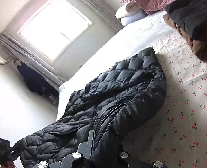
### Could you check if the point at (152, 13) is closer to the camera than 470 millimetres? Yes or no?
No

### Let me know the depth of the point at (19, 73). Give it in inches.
73.5 inches, roughly.

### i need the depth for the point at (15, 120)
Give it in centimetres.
Its depth is about 111.9 centimetres.

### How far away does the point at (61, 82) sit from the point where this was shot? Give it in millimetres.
Its depth is about 2121 millimetres.

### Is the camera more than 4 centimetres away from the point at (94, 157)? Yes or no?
Yes

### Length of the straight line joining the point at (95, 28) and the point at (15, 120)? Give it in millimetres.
Somewhere around 2358 millimetres.

